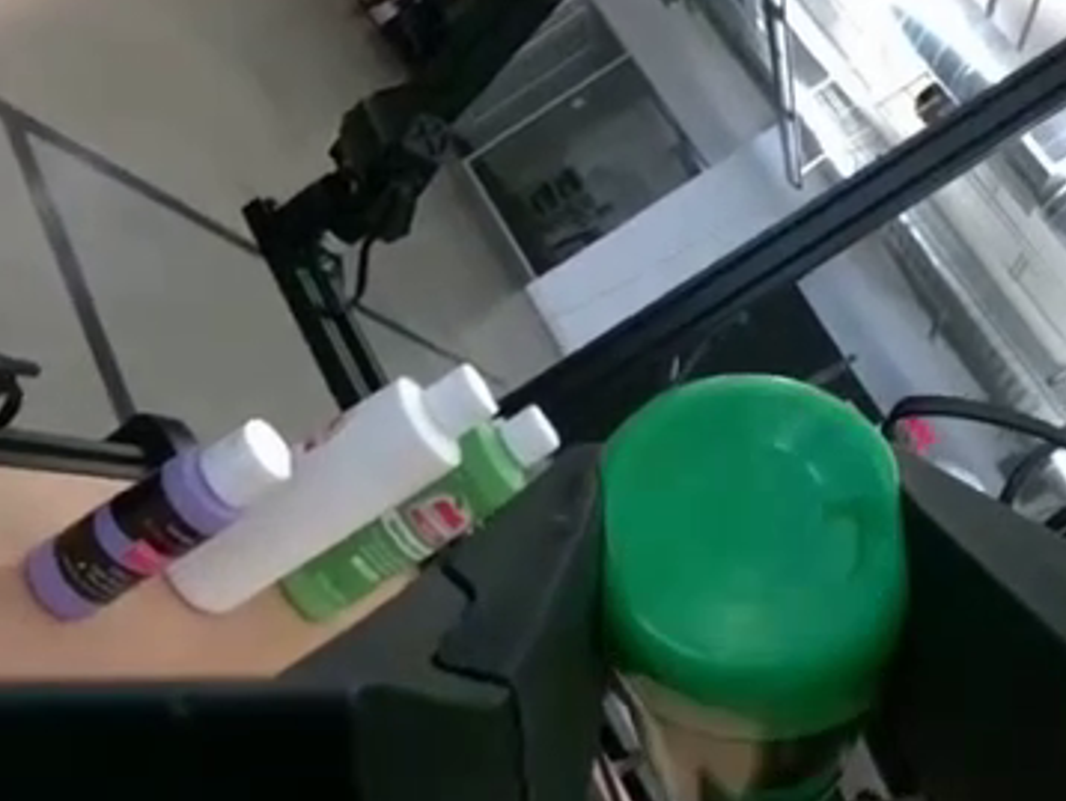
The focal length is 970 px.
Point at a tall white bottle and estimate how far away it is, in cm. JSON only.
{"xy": [388, 451], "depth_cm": 42.1}
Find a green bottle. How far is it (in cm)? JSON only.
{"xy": [501, 448], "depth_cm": 51.0}
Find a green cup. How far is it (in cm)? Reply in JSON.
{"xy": [754, 495], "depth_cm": 9.0}
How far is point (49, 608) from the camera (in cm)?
35.6
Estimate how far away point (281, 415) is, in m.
2.58
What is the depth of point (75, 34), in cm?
283.6
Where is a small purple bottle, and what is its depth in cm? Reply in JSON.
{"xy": [192, 495], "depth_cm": 35.1}
